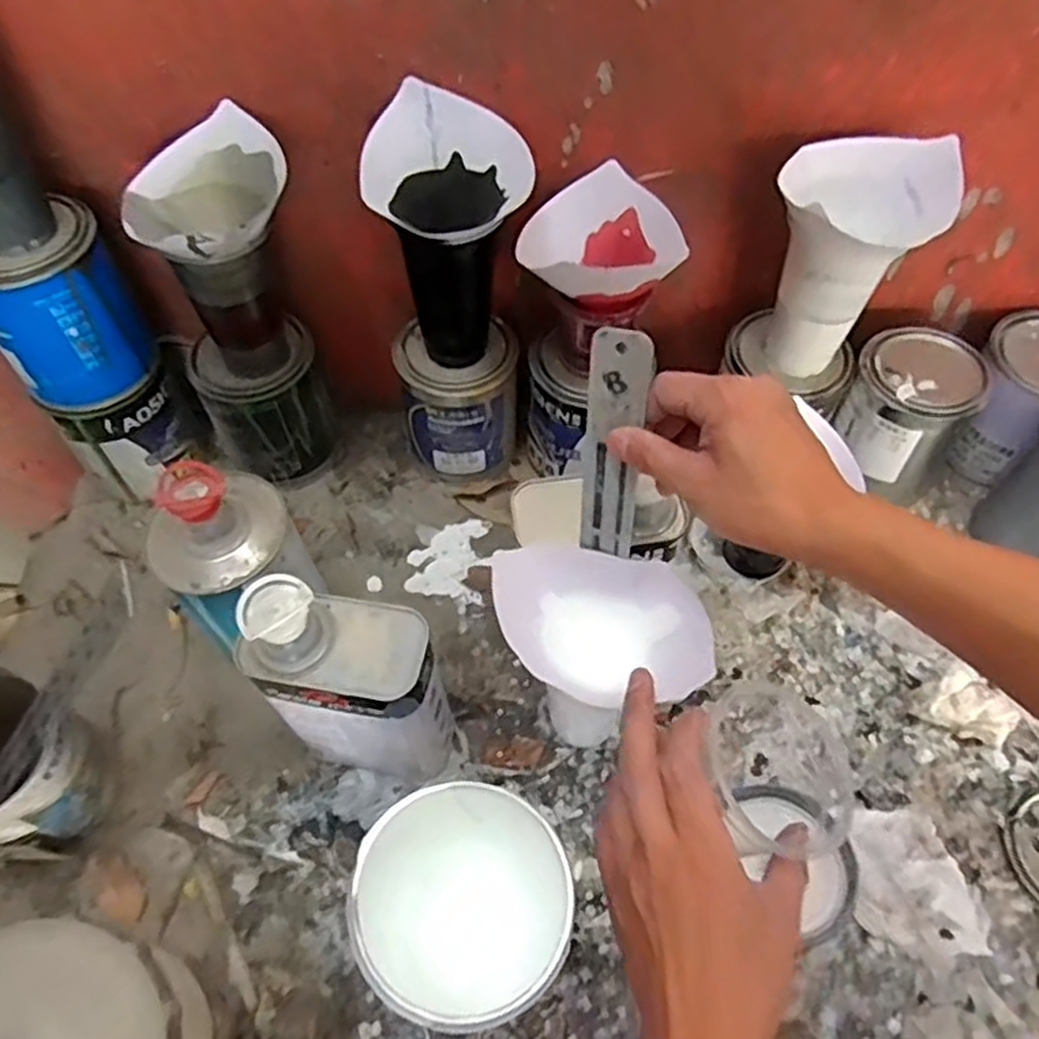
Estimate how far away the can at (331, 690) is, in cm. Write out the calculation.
Edges: (233, 660), (436, 660)
Real span ≈ 14.1 cm
Apparent span = 436 - 233 = 203 px
Focal length ≈ 780 px
Depth = focal length * real span / apparent span = 780 * 14.1 / 203 = 54.2 cm
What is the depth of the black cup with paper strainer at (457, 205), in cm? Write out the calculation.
Edges: (501, 116), (428, 357)
Real span ≈ 19.6 cm
Apparent span = sqrt((501 - 428)^2 + (357 - 116)^2) = 252 px
Depth = focal length * real span / apparent span = 780 * 19.6 / 252 = 60.7 cm
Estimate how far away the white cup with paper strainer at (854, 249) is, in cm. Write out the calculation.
Edges: (819, 141), (819, 374)
Real span ≈ 17.7 cm
Apparent span = 374 - 141 = 233 px
Depth = focal length * real span / apparent span = 780 * 17.7 / 233 = 59.3 cm
